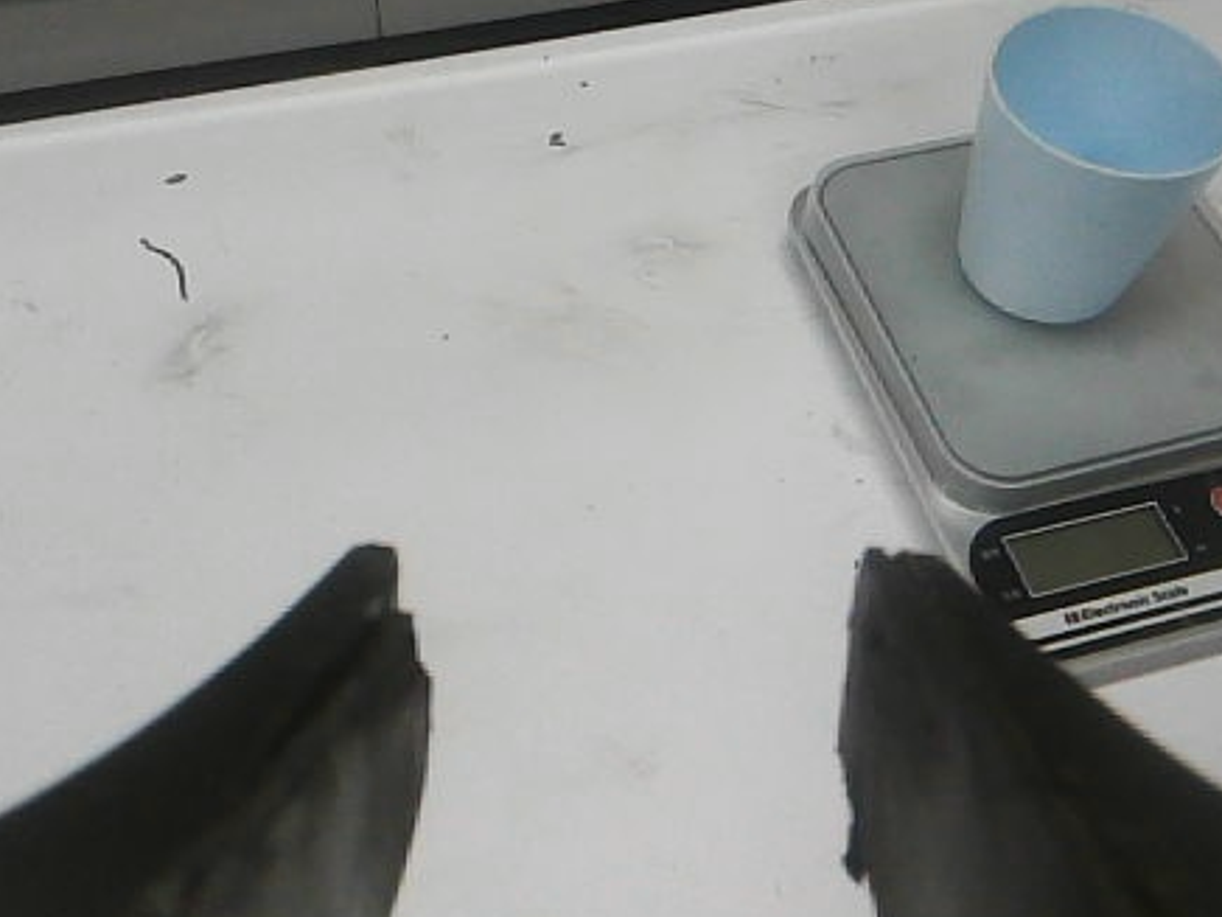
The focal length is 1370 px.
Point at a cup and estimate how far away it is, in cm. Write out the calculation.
Pixel: (1108, 124)
Edge pixels: (976, 284), (1168, 25)
Span in pixels = √((1168 - 976)² + (284 - 25)²) = 322 px
Real span ≈ 9.8 cm
Depth = focal length × real span / span in pixels = 1370 × 9.8 / 322 = 41.7 cm
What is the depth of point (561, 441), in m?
0.461
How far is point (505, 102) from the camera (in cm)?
56.2
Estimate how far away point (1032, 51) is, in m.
0.432
